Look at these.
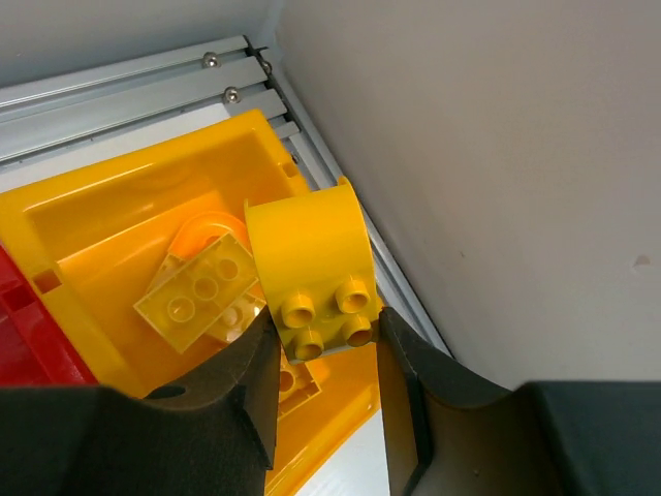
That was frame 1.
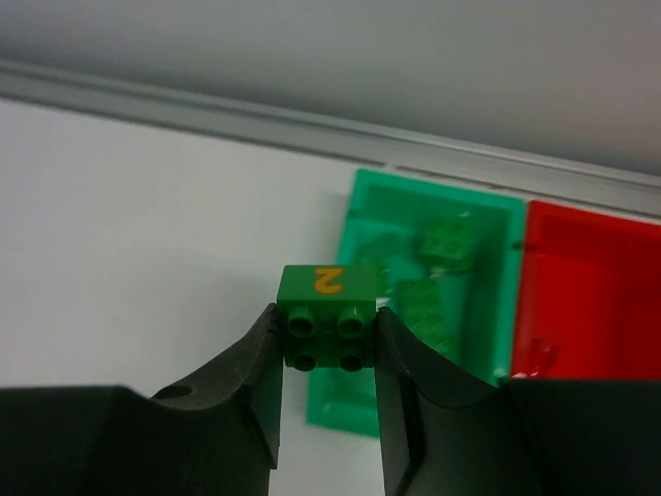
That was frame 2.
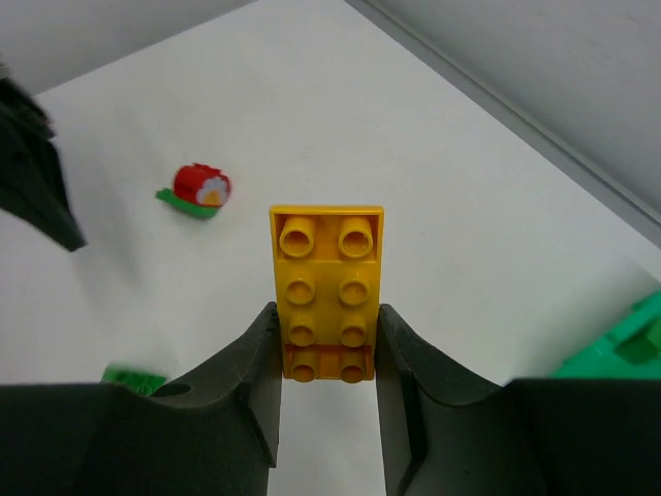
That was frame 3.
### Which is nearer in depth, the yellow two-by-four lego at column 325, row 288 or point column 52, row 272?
the yellow two-by-four lego at column 325, row 288

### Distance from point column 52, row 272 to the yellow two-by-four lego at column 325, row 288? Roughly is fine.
18 inches

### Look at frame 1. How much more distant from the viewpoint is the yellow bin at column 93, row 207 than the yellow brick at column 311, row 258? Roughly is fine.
2 inches

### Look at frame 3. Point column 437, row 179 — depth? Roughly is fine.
19 inches

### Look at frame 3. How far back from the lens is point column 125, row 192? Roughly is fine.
20 inches

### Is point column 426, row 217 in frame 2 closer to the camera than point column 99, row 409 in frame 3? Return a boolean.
false

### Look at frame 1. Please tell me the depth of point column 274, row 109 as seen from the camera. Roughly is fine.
13 inches

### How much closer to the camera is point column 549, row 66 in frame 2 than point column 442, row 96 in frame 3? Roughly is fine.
9 inches

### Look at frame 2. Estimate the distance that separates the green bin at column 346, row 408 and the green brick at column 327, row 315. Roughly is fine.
7 inches

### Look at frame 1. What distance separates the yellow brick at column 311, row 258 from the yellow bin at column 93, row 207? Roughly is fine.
4 inches

